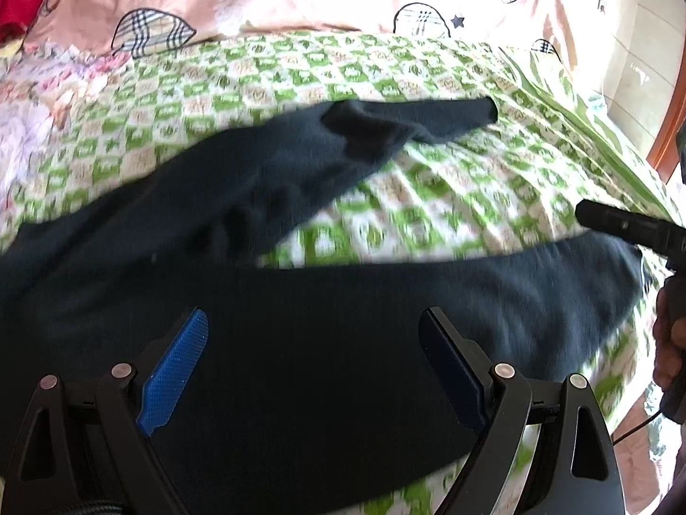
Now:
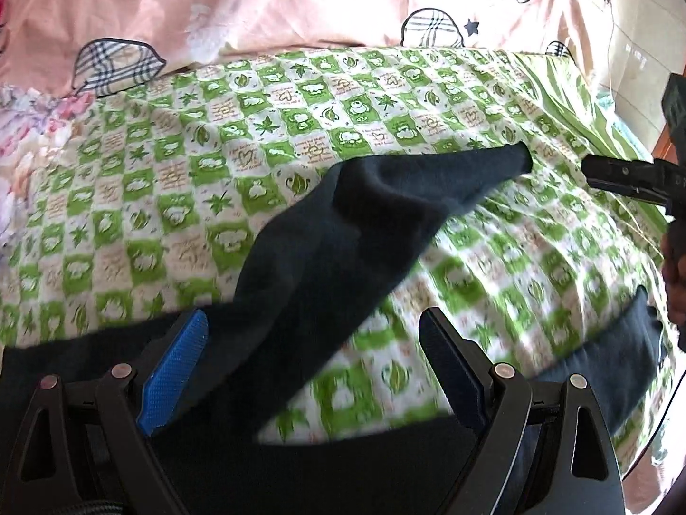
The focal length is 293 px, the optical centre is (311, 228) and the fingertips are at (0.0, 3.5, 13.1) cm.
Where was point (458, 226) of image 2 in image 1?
[429, 148]
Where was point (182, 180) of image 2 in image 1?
[206, 108]
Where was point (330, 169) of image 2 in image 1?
[324, 102]
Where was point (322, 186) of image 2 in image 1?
[315, 108]
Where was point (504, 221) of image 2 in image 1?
[472, 153]
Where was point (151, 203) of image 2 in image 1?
[179, 121]
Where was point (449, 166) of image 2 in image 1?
[421, 107]
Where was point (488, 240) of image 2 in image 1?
[455, 161]
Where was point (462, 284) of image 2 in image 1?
[430, 182]
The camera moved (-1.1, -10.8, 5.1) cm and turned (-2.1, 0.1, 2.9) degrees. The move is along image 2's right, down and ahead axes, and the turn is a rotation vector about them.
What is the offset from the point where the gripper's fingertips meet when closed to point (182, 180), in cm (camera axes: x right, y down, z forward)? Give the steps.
Match in image 1: (206, 108)
Lens distortion: too large to triangulate
Depth by eye ≈ 27.6 cm
Right of the camera ≈ -13.2 cm
Down from the camera ≈ -4.9 cm
Offset = (right, down, depth) − fingertips = (-13.2, -4.9, 27.6) − (0.0, 3.5, 13.1) = (-13.2, -8.4, 14.5) cm
Between the fingers? no
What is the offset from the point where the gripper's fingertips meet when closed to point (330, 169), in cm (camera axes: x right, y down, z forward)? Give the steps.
Match in image 1: (324, 102)
Lens distortion: too large to triangulate
Depth by eye ≈ 27.3 cm
Right of the camera = (x − centre x) × depth / focal length = (330 − 311) × 27.3 / 293 = 1.8 cm
Down from the camera = (y − centre y) × depth / focal length = (169 − 228) × 27.3 / 293 = -5.5 cm
Offset = (right, down, depth) − fingertips = (1.8, -5.5, 27.3) − (0.0, 3.5, 13.1) = (1.8, -9.0, 14.2) cm
Between the fingers? no
